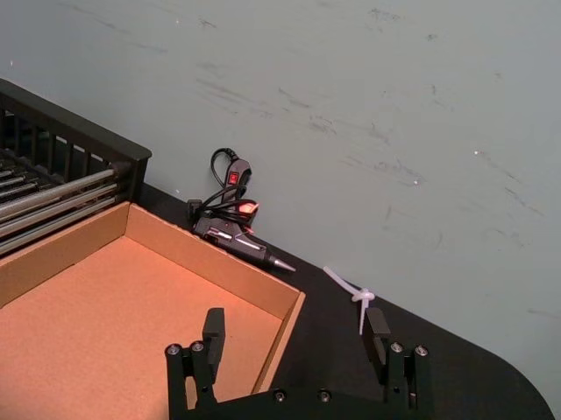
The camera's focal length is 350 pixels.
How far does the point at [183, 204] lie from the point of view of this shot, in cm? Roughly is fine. Its depth is about 46 cm.
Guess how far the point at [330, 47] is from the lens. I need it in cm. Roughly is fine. 34 cm from the camera.
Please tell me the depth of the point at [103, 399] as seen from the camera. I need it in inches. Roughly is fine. I'd estimate 9 in.
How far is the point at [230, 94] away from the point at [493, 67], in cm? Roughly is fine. Just about 26 cm.
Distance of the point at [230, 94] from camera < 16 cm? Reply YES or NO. NO
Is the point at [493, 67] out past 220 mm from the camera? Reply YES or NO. YES
